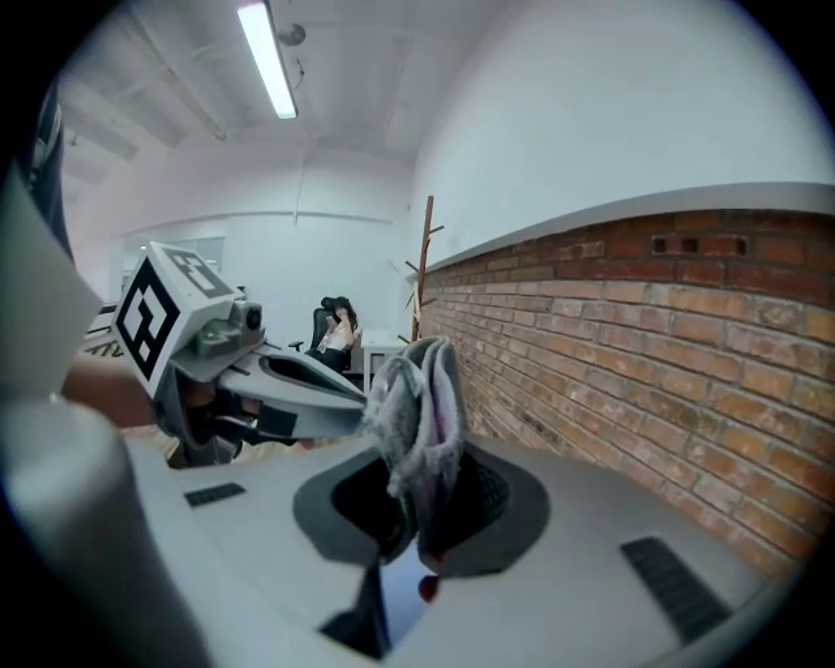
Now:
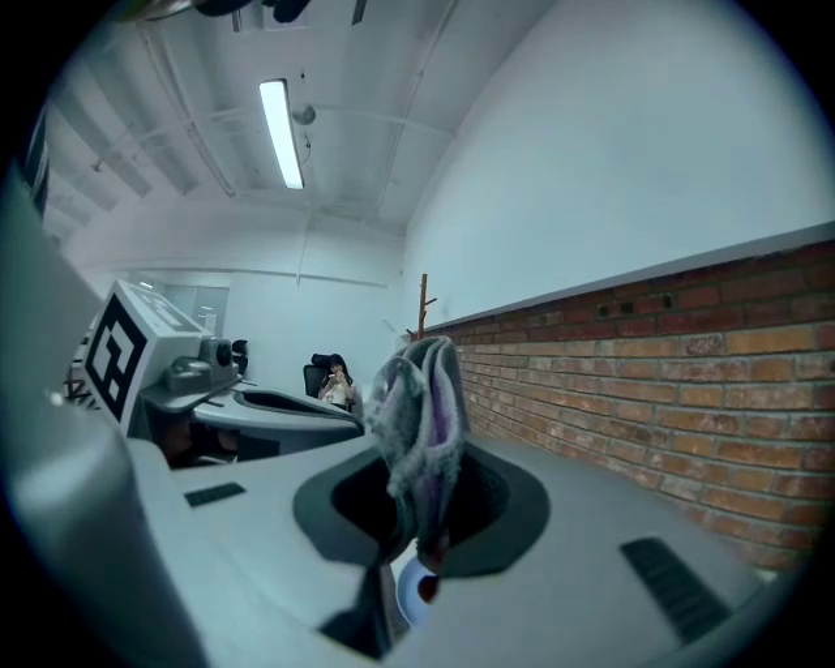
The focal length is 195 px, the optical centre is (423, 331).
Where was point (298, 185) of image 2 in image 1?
[291, 114]
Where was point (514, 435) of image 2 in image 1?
[524, 391]
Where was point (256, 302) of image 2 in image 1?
[253, 245]
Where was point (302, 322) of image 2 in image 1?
[301, 263]
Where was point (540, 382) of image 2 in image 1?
[565, 331]
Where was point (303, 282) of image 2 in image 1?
[301, 220]
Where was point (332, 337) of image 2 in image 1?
[336, 277]
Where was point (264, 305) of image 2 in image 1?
[261, 248]
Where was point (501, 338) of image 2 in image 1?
[520, 275]
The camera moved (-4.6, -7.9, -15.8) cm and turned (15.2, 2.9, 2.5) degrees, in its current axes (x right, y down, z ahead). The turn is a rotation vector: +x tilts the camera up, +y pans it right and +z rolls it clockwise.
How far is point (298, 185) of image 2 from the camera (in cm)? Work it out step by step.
In image 1: (291, 114)
Lens distortion: too large to triangulate
Depth ≈ 166.2 cm
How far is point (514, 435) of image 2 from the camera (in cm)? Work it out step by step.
In image 1: (524, 391)
Lens distortion: too large to triangulate
Depth ≈ 78.5 cm
